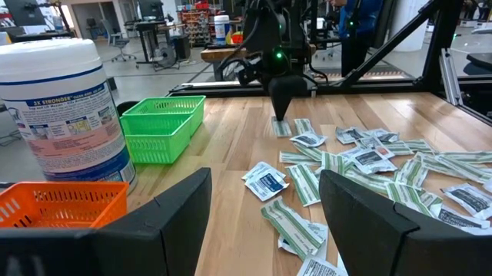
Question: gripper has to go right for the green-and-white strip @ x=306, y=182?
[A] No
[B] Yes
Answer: [B] Yes

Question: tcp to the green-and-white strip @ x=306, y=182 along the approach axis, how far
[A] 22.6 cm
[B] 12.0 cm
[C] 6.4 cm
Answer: [A] 22.6 cm

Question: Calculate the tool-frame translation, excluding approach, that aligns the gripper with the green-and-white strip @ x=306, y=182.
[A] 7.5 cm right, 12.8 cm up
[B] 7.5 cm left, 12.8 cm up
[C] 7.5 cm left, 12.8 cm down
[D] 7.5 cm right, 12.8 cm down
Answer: [D] 7.5 cm right, 12.8 cm down

